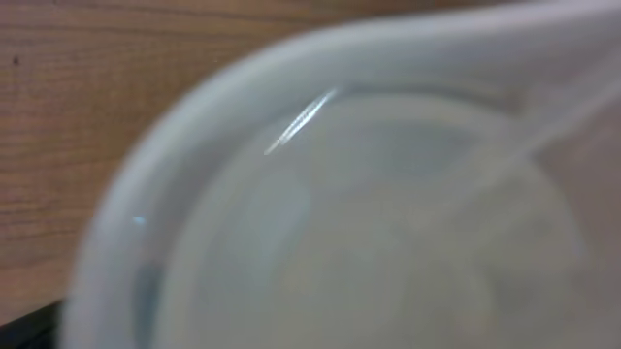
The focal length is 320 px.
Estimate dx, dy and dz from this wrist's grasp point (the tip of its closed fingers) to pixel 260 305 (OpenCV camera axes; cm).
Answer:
(-2.5, 3.6, 7.3)

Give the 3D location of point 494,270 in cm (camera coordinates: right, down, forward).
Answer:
(10.8, 5.6, 18.0)

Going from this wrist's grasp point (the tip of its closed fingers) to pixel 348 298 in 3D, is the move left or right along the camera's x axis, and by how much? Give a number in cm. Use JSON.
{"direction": "right", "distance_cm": 2.3}

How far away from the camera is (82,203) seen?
17.7 centimetres

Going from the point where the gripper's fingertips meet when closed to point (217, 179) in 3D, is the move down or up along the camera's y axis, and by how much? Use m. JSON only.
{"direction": "up", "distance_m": 0.031}

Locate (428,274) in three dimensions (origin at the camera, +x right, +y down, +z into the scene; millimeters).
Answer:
(68, 57, 176)

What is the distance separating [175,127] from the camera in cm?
18.7

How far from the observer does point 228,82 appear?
193mm

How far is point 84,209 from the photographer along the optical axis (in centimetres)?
17.6

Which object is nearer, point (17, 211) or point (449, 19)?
point (17, 211)

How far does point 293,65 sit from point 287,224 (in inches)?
3.88

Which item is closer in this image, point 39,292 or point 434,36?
point 39,292

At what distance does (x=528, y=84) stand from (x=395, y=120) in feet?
0.338

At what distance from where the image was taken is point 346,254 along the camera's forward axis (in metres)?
0.174

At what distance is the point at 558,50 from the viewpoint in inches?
8.50

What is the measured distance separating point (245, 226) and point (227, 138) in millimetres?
54

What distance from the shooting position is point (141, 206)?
0.179m

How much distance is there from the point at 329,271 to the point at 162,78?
15.3 cm

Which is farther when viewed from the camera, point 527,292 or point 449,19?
point 449,19

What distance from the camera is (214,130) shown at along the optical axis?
188mm

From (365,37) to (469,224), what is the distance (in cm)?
13.3

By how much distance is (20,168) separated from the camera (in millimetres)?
179

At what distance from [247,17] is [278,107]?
0.065 metres

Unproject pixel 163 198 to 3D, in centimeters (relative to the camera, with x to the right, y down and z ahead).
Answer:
(-8.3, 1.4, 18.0)

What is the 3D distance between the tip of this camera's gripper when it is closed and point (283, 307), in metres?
0.083
